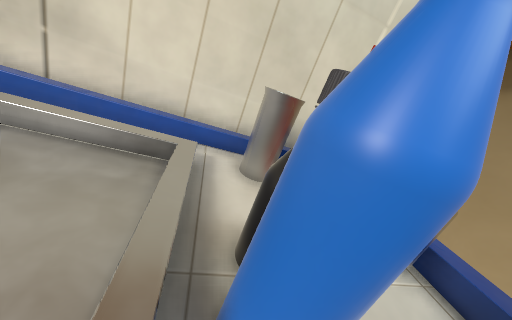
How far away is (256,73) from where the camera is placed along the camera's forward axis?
41.6cm

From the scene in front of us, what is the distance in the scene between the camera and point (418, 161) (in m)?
0.054

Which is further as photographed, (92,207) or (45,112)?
(45,112)

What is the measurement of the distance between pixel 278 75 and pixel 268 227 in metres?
0.401

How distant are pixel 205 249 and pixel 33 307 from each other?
114 millimetres

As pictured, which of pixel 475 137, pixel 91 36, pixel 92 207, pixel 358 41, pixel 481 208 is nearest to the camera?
pixel 475 137

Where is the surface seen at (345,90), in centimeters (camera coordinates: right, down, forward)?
(3.2, -2.5, 7.0)

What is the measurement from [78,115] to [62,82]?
15.5 centimetres

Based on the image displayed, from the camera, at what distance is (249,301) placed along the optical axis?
95mm

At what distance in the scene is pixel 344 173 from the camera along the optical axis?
62 mm

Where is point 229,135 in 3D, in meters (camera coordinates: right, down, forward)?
(-0.059, -0.054, 0.433)

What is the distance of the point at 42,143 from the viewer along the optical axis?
25.0cm

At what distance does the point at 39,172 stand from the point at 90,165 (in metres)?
0.044

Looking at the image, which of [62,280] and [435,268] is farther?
[435,268]

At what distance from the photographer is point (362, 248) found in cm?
6.4

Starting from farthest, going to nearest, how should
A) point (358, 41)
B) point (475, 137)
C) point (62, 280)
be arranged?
point (358, 41), point (62, 280), point (475, 137)

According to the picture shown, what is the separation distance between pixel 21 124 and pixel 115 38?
201 mm

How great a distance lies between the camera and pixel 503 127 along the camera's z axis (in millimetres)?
783

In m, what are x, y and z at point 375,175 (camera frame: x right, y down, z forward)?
(0.035, 0.005, 0.057)

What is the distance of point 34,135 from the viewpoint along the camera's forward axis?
10.21 inches

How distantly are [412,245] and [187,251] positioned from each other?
18.0 cm

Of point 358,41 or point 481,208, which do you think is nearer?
point 358,41

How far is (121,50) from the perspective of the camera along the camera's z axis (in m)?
0.358
